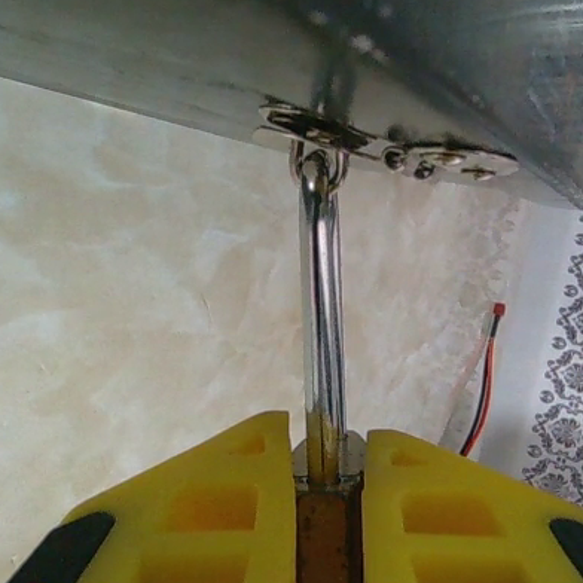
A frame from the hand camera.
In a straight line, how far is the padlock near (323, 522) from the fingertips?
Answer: ~0.021 meters
